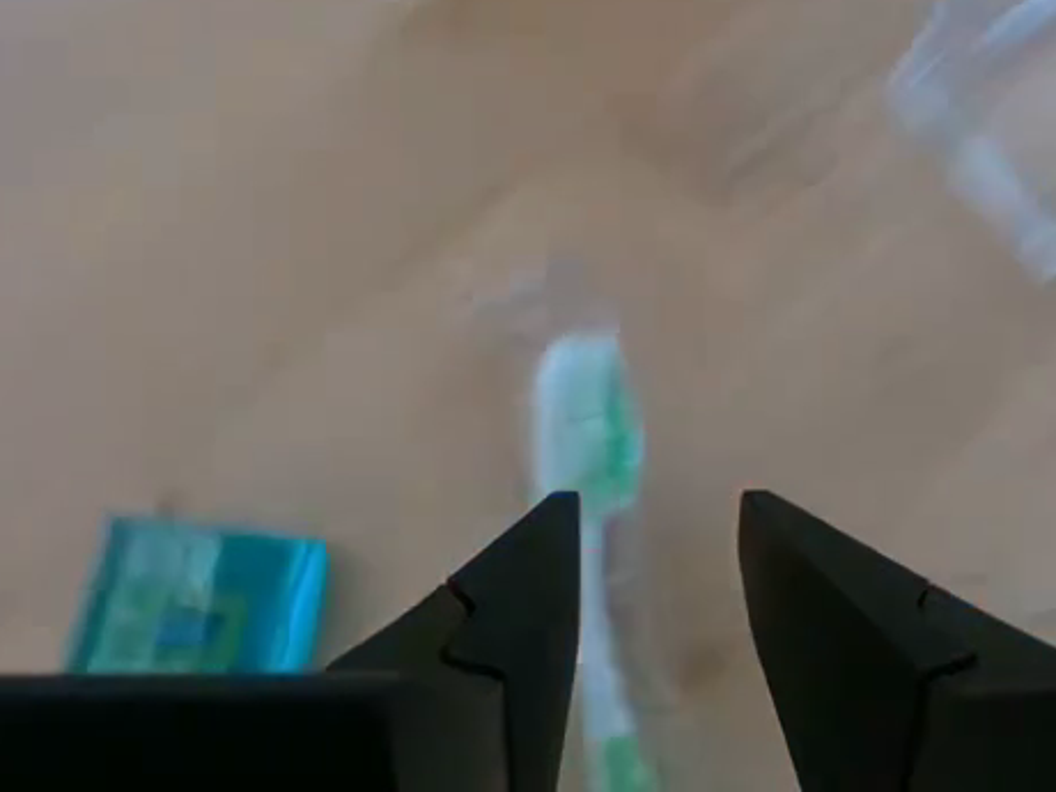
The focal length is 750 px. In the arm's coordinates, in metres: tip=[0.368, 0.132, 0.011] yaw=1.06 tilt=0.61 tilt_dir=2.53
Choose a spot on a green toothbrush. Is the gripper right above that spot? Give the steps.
Green toothbrush: at (588, 439)
Going straight down, the gripper lands at: (644, 523)
Error right in the image ≈ -0.010 m
Error up in the image ≈ 0.014 m
Image right, in the arm's axes = (cos(yaw), sin(yaw)) = (cos(1.06), sin(1.06)) = (0.489, 0.872)
Image up, in the arm's axes = (-sin(yaw), cos(yaw)) = (-0.872, 0.489)
Move = error right × image right + error up × image up = -0.010 × (0.489, 0.872) + 0.014 × (-0.872, 0.489) = (-0.017, -0.002) m
Goal = tip + move = (0.368, 0.132) + (-0.017, -0.002) = (0.351, 0.130) m
Distance to move = √((-0.017)² + (-0.002)²) = 0.017 m
Lined up (within 0.02 m)? 0.017 < 0.02, so yes
